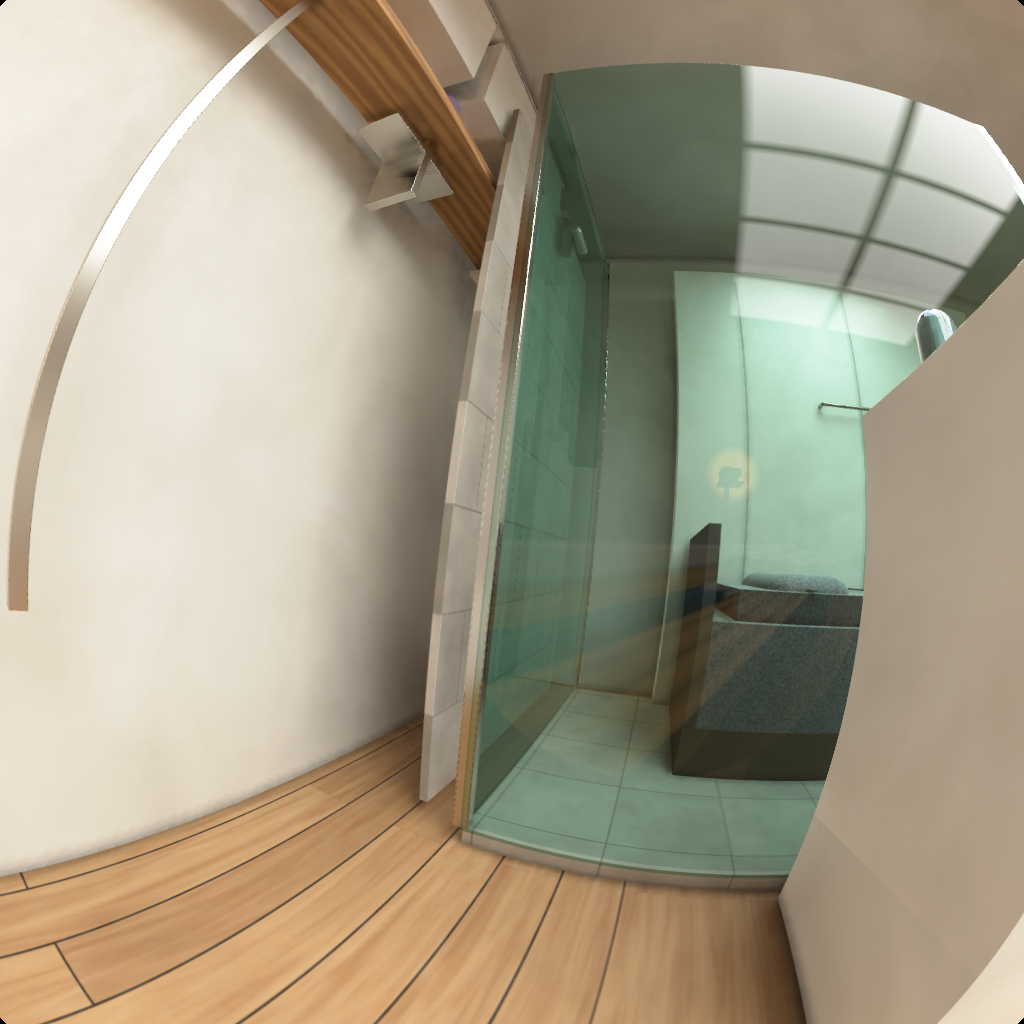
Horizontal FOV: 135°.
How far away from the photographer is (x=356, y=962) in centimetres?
39.0

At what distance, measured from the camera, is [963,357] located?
29.9 cm

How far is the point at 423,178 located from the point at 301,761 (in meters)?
1.743

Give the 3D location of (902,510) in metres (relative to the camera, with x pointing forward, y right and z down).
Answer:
(0.482, 0.608, -0.002)

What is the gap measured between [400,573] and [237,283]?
1.037 m

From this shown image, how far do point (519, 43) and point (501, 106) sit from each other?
480mm

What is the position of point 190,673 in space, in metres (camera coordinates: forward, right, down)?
(0.682, -0.665, 0.334)

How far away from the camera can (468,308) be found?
1.758 meters

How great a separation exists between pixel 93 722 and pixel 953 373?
1.434m

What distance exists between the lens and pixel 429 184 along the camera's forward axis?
3.472ft

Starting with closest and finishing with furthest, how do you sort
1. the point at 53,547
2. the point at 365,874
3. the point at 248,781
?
the point at 53,547 < the point at 365,874 < the point at 248,781

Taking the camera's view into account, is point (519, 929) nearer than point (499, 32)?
Yes

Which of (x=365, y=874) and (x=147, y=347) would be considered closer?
(x=147, y=347)

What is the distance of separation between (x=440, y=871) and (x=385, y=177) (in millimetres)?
1759

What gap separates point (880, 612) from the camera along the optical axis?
52.2 cm

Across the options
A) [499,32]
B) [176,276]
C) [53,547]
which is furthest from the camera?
[499,32]

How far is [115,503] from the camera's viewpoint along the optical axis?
1.751 ft

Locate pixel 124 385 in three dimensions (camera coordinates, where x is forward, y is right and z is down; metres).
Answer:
(0.524, -0.681, -0.222)

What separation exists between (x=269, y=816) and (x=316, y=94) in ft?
6.178

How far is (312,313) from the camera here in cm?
94.7

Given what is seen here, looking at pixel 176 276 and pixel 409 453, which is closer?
pixel 176 276

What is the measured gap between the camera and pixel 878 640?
0.512 meters

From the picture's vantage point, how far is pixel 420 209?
51.36 inches
